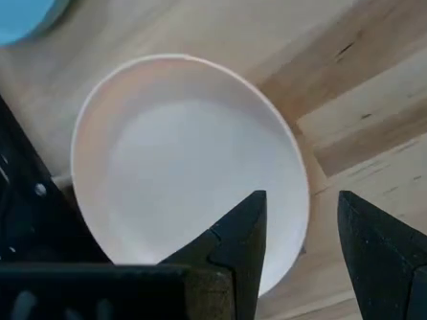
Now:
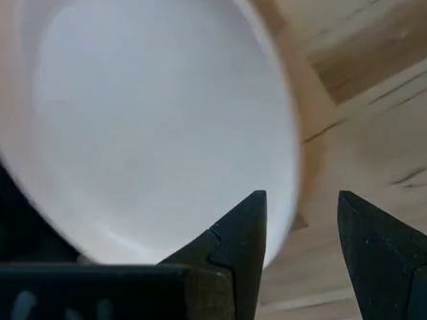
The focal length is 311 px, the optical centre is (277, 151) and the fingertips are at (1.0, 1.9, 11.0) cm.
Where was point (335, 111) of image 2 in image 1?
[326, 181]
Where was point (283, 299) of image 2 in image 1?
[287, 309]
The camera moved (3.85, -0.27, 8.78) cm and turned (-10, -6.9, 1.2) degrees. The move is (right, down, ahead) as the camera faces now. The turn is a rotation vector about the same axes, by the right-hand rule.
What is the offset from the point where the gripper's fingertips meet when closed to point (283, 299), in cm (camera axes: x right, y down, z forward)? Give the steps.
Same point in image 1: (287, 309)
Lens distortion: small
Without the rotation = (287, 309) rotated by (10, 6.9, -1.2) degrees = (326, 246)
Disparity in y = 246 - 299 = -53 px
Pixels from centre = 246 - 151 = 95 px
Depth = (focal length × move down - pixels from centre × move ahead) / disparity = (311 × (-0.27) - 95 × 8.78) / (-53) = (-83.97 - 834.1) / (-53) = -918.07 / (-53) = 17.3 cm
Right of the camera = (x - centre x) × depth / focal length = (283 - 277) × 17.3 / 311 = 0.3 cm
Down from the camera = (y - centre y) × depth / focal length = (299 - 151) × 17.3 / 311 = 8.2 cm
Offset = (right, down, depth) - fingertips = (0.3, 8.2, 17.3) - (1.0, 1.9, 11.0) = (-0.7, 6.3, 6.3) cm
Would closing now pinch that exact spot? no
